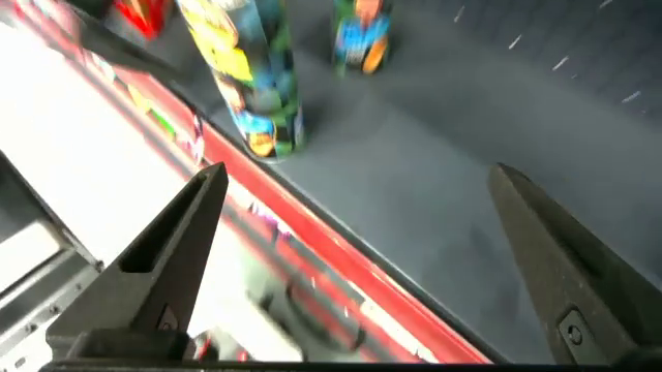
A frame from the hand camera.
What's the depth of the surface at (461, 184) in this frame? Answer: 314 mm, roughly.
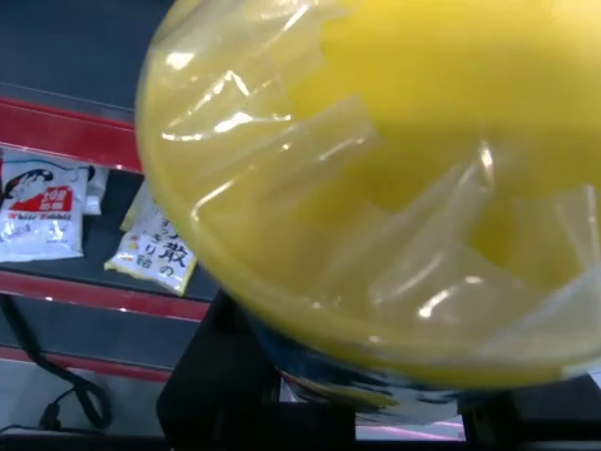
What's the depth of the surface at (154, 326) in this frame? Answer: 1026 mm, roughly.
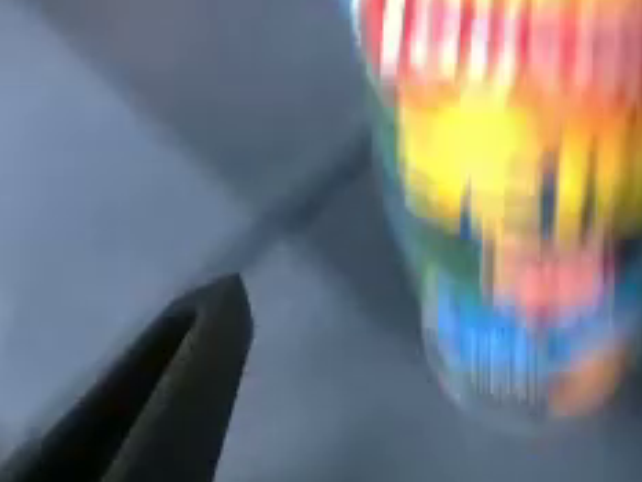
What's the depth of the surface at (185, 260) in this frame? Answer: 290 mm, roughly.
